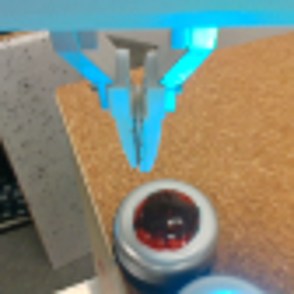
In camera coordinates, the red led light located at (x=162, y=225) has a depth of 8.8 inches.
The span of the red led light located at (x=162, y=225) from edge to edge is 1.5 inches.
